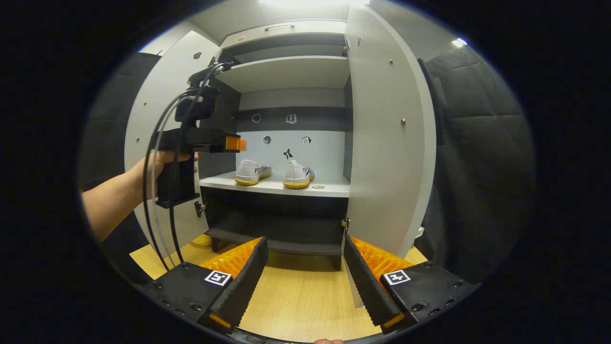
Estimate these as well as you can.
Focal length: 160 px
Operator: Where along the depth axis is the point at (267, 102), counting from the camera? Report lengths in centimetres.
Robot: 58.6 cm
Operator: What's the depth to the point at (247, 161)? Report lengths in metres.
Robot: 0.381 m
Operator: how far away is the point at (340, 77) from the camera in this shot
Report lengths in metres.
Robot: 0.439 m
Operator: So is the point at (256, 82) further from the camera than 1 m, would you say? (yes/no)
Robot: no
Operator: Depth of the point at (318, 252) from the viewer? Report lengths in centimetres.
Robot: 35.7 cm
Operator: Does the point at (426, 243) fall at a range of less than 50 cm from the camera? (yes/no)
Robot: no
